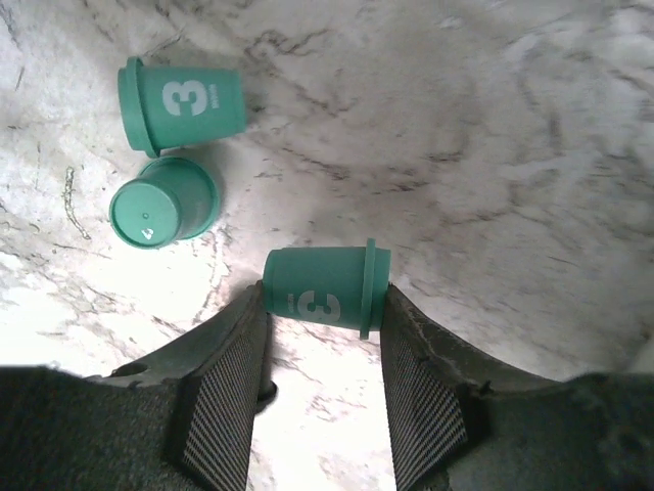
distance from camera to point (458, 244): 7.7in
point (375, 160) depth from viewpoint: 7.2in
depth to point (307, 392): 8.2in
